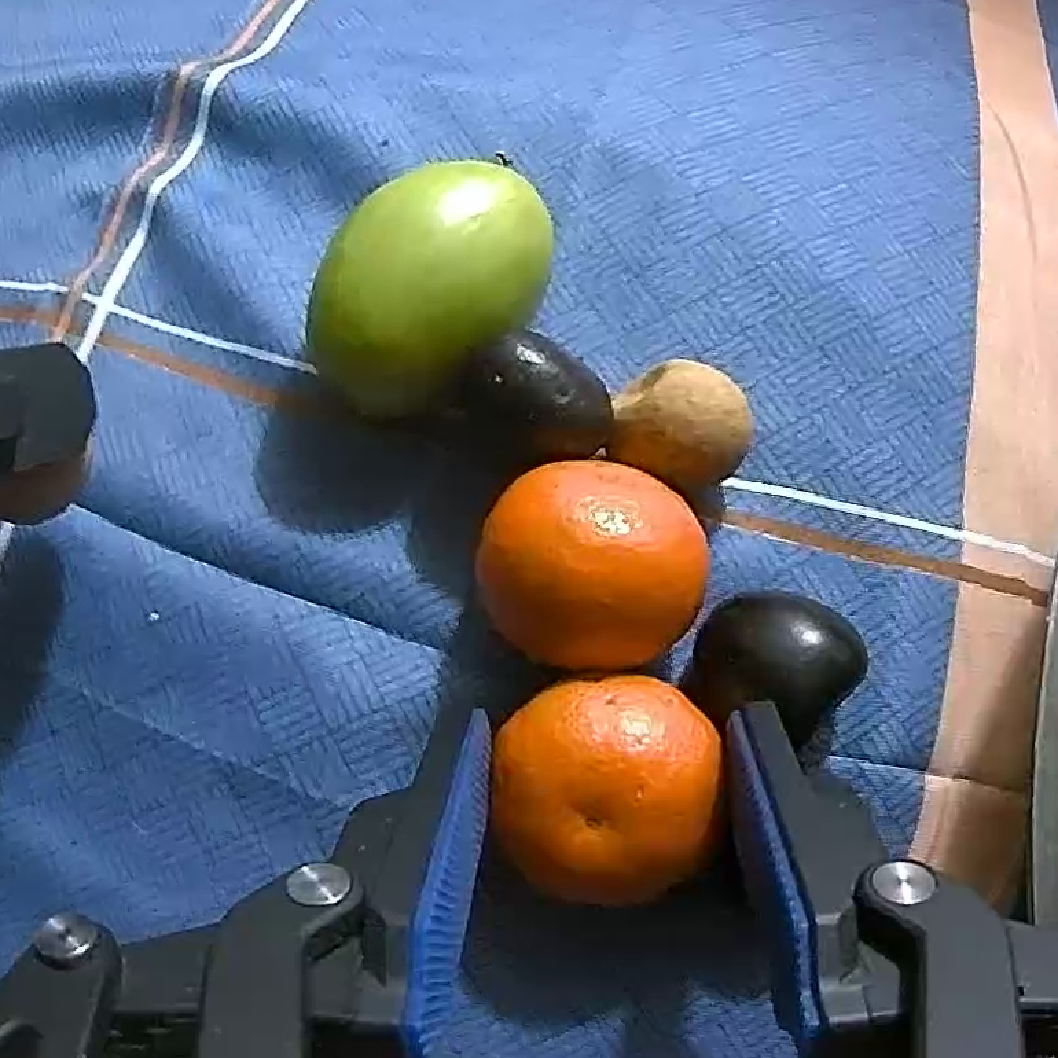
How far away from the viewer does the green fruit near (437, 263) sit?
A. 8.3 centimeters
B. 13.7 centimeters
B. 13.7 centimeters

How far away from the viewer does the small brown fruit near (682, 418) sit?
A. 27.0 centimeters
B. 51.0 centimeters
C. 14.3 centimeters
C. 14.3 centimeters

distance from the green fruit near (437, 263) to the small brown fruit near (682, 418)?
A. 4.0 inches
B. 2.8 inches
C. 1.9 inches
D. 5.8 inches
C. 1.9 inches

